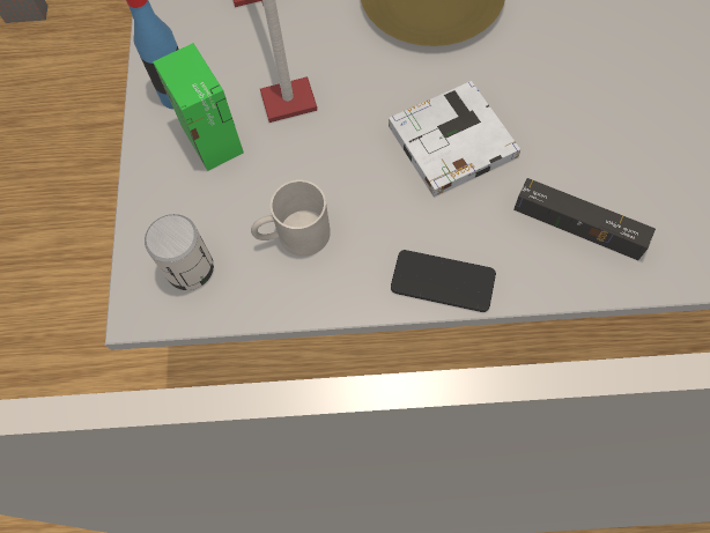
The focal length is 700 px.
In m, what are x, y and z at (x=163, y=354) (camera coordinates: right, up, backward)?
(-0.532, -0.244, -1.951)

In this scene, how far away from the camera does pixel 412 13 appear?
125.4 centimetres

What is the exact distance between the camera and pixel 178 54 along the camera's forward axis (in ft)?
3.389

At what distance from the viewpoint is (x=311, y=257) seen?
1.071 meters

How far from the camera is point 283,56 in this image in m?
1.079

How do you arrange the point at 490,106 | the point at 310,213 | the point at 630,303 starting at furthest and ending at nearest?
the point at 490,106 → the point at 310,213 → the point at 630,303

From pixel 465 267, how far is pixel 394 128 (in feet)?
0.852

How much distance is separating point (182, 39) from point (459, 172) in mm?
557

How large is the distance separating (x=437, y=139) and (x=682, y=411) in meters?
0.748

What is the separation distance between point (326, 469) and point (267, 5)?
2.209ft

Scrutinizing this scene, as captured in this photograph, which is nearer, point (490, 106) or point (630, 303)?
point (630, 303)

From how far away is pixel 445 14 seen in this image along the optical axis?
49.21 inches

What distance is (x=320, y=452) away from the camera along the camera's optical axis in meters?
0.495

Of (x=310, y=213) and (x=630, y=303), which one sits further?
(x=310, y=213)

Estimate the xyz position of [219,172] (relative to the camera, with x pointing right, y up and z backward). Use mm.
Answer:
(-219, 151, -1139)

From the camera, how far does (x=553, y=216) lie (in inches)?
41.52

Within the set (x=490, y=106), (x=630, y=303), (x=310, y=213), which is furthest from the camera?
(x=490, y=106)

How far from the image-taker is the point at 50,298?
6.670ft

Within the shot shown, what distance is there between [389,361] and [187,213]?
0.948 metres

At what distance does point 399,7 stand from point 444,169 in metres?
0.355

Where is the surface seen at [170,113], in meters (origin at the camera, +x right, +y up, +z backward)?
(-0.310, 0.257, -1.190)

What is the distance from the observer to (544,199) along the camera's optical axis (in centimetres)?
104.7
